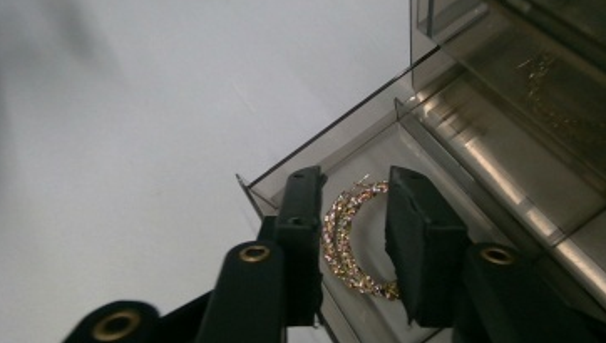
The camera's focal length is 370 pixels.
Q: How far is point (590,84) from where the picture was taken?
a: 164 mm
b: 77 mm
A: b
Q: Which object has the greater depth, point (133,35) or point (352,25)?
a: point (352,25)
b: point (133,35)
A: b
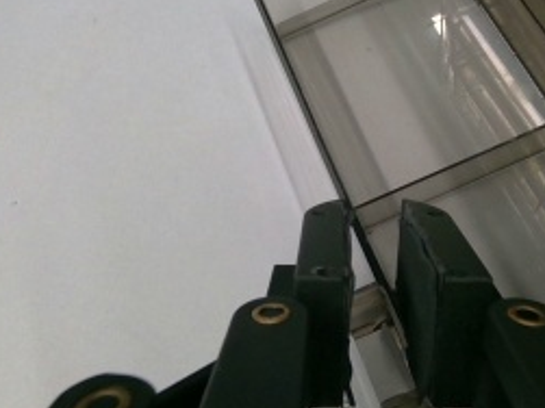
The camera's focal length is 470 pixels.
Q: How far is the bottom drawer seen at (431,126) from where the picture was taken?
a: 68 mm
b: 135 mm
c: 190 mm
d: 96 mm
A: b
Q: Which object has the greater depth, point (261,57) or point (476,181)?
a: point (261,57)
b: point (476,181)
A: a
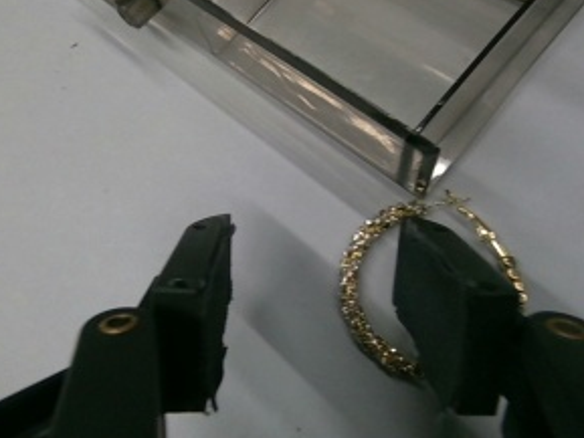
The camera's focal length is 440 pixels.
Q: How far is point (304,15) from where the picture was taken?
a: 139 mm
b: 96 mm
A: a
